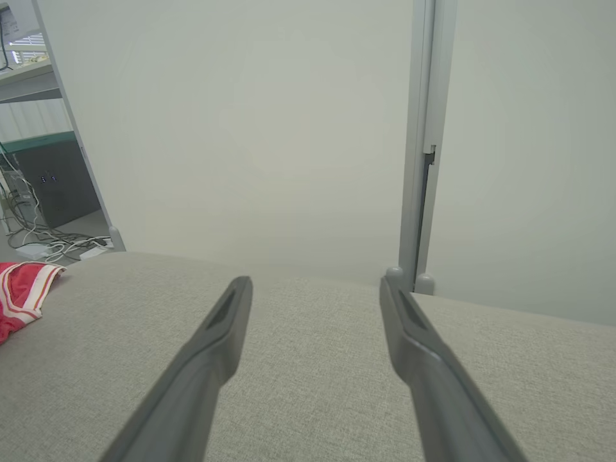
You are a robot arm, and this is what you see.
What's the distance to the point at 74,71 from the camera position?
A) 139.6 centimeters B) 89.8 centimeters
B

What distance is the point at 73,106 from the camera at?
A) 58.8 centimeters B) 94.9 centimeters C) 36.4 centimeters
B

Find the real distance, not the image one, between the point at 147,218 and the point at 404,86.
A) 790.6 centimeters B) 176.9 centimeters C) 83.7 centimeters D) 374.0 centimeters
C

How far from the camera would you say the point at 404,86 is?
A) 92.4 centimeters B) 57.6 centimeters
B

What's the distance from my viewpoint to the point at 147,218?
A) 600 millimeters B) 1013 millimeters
B

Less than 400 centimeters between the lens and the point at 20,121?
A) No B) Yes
B

